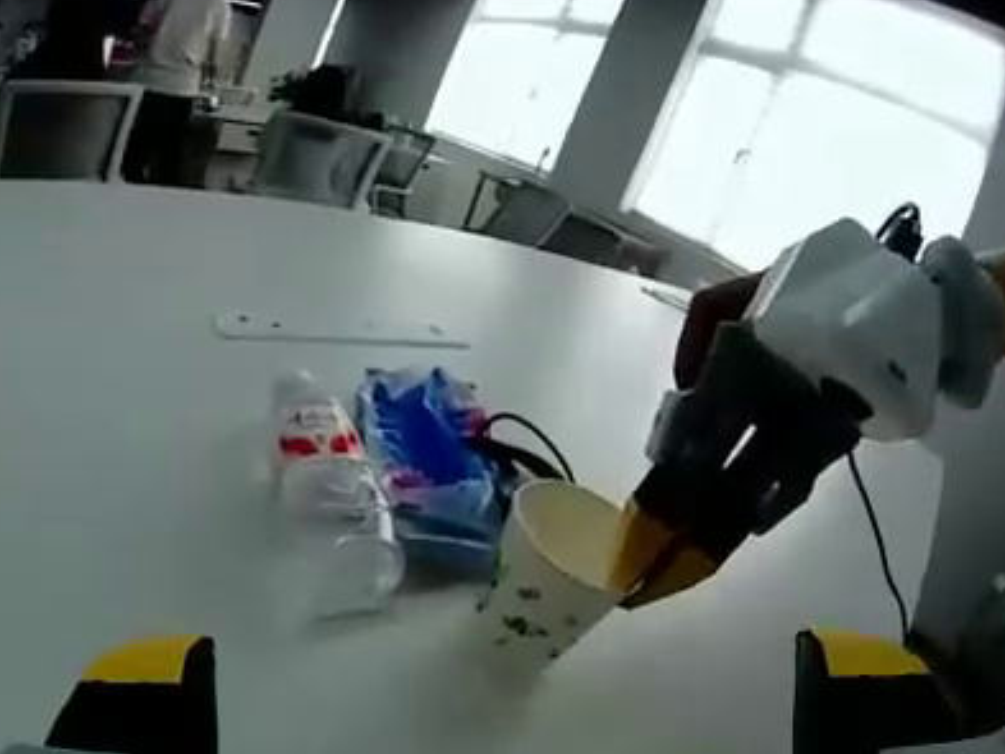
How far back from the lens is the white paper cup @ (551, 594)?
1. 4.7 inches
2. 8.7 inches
2

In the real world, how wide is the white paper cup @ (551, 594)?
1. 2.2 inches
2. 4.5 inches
1

